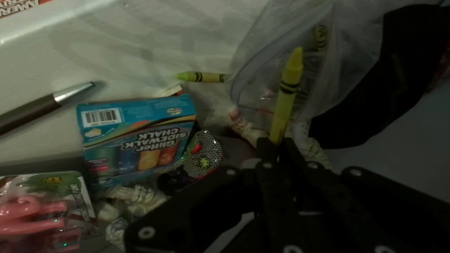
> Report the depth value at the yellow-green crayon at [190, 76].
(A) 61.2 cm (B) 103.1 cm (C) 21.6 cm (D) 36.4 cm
(C) 21.6 cm
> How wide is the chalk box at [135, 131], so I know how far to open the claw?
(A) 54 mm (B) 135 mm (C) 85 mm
(C) 85 mm
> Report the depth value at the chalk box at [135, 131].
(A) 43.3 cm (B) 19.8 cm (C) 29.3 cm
(B) 19.8 cm
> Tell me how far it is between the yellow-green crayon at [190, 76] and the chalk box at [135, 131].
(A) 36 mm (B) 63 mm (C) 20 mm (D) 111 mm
(B) 63 mm
